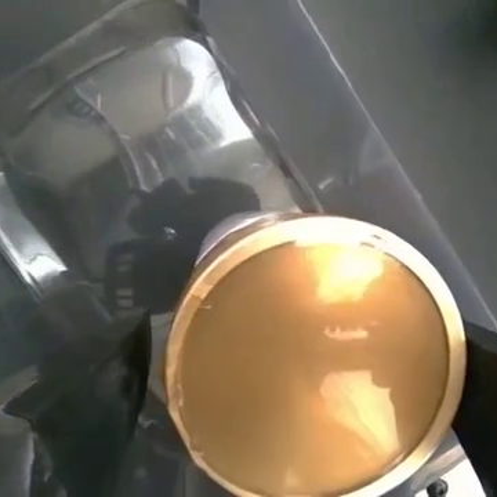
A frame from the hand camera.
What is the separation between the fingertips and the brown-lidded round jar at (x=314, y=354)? About 2.4 centimetres.
